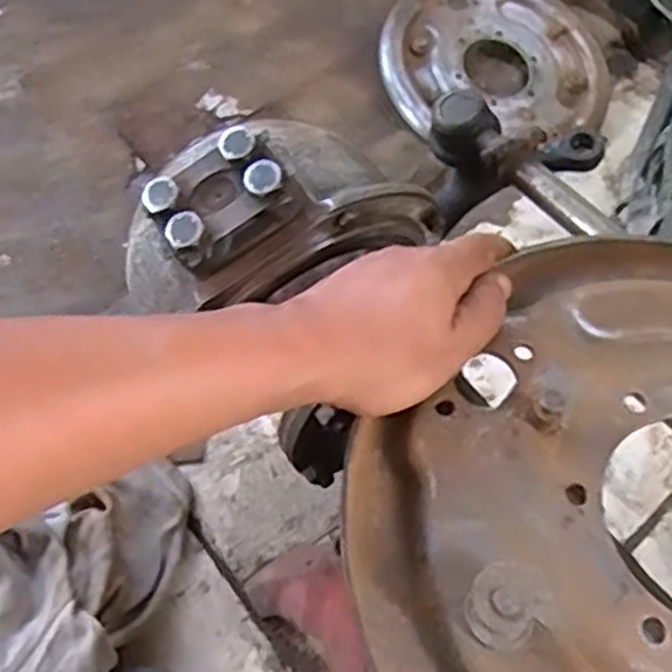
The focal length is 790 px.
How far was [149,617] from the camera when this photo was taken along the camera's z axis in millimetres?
665

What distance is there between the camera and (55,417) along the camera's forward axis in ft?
0.859

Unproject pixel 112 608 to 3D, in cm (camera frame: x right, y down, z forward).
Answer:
(-16.0, 19.4, 60.1)

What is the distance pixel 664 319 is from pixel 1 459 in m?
0.300

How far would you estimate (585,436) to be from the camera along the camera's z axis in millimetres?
351

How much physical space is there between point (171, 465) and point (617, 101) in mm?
709

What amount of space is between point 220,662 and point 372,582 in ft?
1.237

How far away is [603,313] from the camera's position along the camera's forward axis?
1.262 ft

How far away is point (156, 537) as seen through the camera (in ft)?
2.236

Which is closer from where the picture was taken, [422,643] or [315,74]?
[422,643]

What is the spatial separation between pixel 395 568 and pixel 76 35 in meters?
0.910

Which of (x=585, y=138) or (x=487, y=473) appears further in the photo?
(x=585, y=138)

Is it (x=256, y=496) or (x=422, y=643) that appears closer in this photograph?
(x=422, y=643)

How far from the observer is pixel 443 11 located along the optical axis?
952 millimetres

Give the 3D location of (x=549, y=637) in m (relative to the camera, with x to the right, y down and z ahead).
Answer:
(0.081, 0.112, 0.304)

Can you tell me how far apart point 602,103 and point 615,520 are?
51.6cm

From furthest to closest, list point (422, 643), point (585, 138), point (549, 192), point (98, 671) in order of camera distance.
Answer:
point (98, 671), point (585, 138), point (549, 192), point (422, 643)

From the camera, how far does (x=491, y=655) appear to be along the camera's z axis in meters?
0.300

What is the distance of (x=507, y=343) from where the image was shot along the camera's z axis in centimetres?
37.7

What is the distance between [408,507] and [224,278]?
145 mm

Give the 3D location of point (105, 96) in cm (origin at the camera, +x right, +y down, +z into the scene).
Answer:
(-29.2, -30.6, 99.0)

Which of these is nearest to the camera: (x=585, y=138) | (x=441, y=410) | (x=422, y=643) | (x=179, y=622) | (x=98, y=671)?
(x=422, y=643)

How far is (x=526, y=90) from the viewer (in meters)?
0.944
